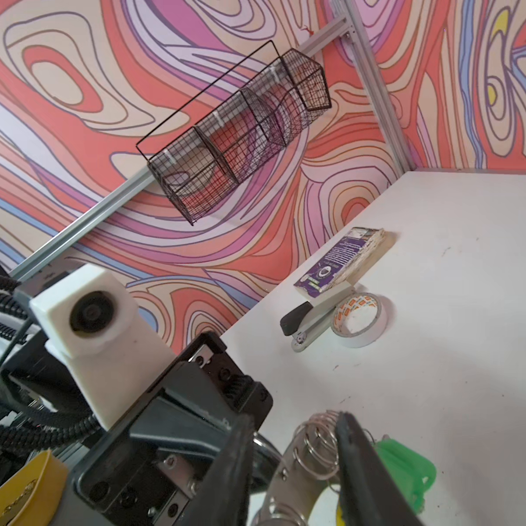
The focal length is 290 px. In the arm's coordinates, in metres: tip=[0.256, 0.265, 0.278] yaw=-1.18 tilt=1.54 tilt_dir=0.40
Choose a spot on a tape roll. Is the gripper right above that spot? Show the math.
Tape roll: pixel (358, 324)
Where the gripper would land: (330, 477)
Error right in the picture ≈ -0.015 m, after correcting for the viewing angle (in raw pixels, the point is right of the landing spot)
Error up in the picture ≈ 0.321 m
Picture right, in the arm's axes = (cos(yaw), sin(yaw)) = (cos(-1.18), sin(-1.18)) = (0.381, -0.925)
Picture up, in the arm's axes = (-sin(yaw), cos(yaw)) = (0.925, 0.381)
Move = error right × picture right + error up × picture up = -0.015 × (0.381, -0.925) + 0.321 × (0.925, 0.381) = (0.291, 0.136) m
Target = tip + move = (0.256, 0.265) + (0.291, 0.136) = (0.547, 0.401) m
Length of the move = √(0.291² + 0.136²) = 0.321 m
Lined up (within 0.02 m)? 0.321 ≥ 0.02, so no
